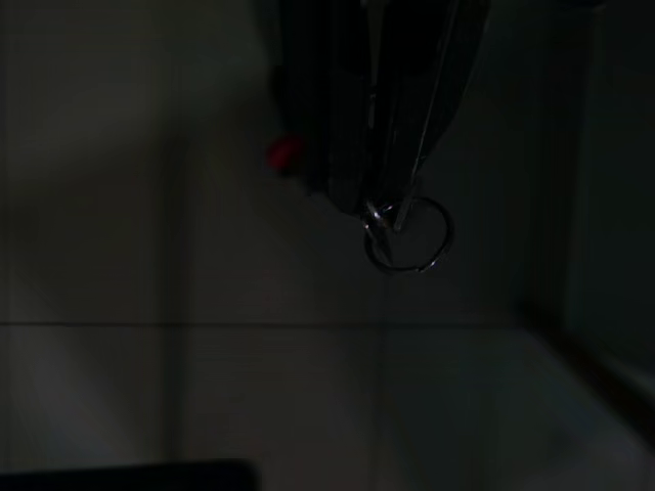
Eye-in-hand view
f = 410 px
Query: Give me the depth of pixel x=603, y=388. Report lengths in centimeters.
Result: It's about 51.2 cm away.
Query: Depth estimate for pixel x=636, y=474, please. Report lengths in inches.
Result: Its depth is about 33.6 in.
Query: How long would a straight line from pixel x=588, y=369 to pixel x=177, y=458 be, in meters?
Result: About 0.658 m.
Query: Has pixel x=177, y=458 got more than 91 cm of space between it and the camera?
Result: Nope.
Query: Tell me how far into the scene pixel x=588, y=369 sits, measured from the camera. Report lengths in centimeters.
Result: Somewhere near 54.3 cm.
